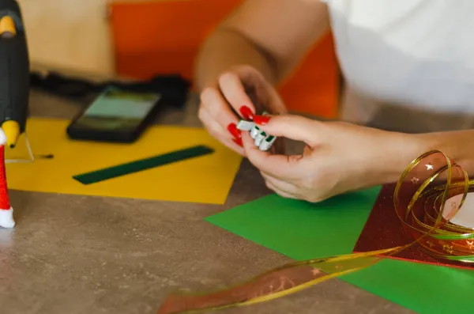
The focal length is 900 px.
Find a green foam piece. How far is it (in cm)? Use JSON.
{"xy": [142, 164], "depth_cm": 96.4}
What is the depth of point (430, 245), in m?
0.805
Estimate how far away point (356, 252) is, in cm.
80.4
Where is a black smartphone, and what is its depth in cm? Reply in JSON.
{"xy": [115, 116], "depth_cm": 105.9}
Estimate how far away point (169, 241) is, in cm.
82.5
